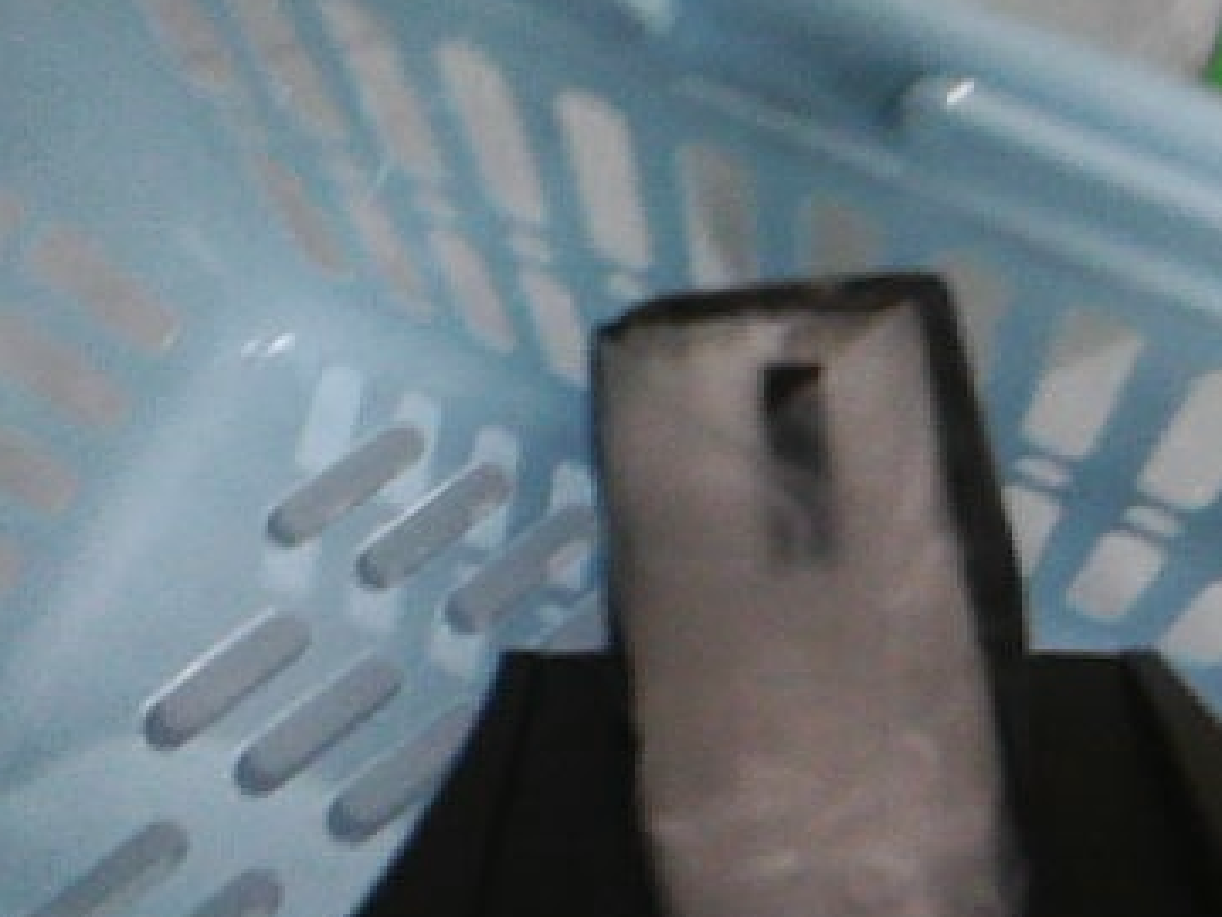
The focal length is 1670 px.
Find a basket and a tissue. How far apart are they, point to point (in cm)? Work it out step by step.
Basket: at (745, 15), depth ≈ 20.4 cm
Tissue: at (806, 643), depth ≈ 9.8 cm
Difference in the image plane ≈ 5.7 cm
Depth difference = 20.4 - 9.8 = 10.6 cm
Total distance = √(difference in the image plane² + depth difference²) = √(5.7² + 10.6²) = 12.0 cm
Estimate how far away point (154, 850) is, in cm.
33.1
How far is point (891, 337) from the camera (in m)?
0.104
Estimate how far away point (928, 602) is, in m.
0.098
